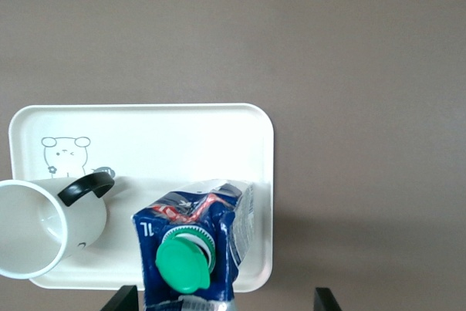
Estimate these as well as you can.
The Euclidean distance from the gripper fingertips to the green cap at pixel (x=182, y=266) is 30 millimeters.
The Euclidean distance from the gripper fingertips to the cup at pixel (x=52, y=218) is 284 millimeters.
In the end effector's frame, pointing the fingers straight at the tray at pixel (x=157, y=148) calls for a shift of 95 millimeters left and 82 millimeters up.
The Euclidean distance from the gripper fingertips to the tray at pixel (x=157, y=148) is 235 millimeters.
